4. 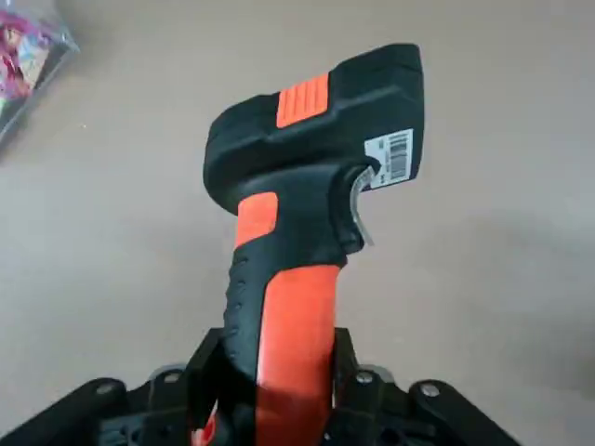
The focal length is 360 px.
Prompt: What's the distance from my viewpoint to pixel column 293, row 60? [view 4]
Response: 0.473 m

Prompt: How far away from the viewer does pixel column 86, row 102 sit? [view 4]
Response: 0.595 m

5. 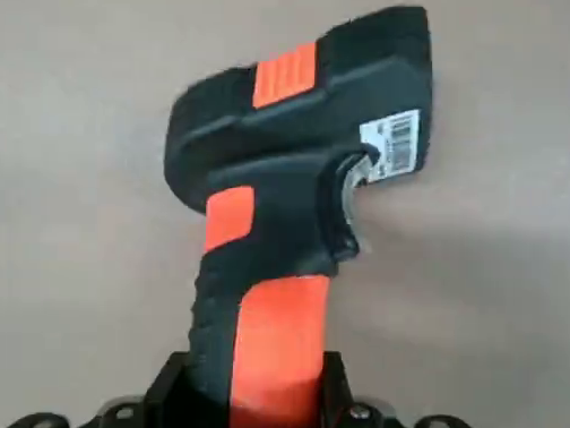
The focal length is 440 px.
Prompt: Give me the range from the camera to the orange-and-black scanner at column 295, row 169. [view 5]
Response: 0.126 m

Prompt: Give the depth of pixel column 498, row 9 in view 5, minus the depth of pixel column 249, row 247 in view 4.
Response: 0.083 m

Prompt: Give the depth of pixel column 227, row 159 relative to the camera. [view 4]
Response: 0.130 m

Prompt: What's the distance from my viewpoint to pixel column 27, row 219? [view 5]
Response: 0.218 m

